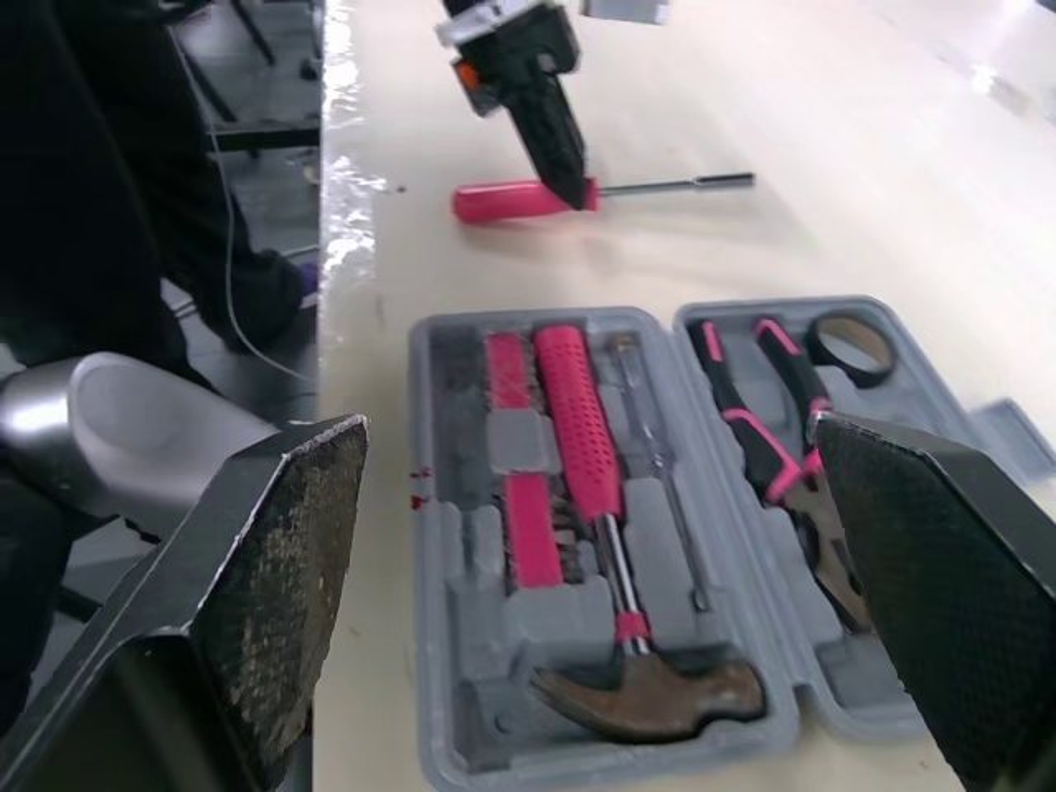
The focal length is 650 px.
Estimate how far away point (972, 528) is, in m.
0.065
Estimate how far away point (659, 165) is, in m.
0.431
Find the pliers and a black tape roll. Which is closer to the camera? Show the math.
Pliers: at (794, 485), depth ≈ 25.1 cm
Black tape roll: at (845, 342), depth ≈ 30.5 cm
Depths: 25.1 < 30.5
Answer: pliers
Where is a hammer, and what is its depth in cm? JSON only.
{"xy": [657, 705], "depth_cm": 20.2}
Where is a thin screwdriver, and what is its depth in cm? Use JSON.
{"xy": [507, 198], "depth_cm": 37.2}
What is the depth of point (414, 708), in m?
0.212
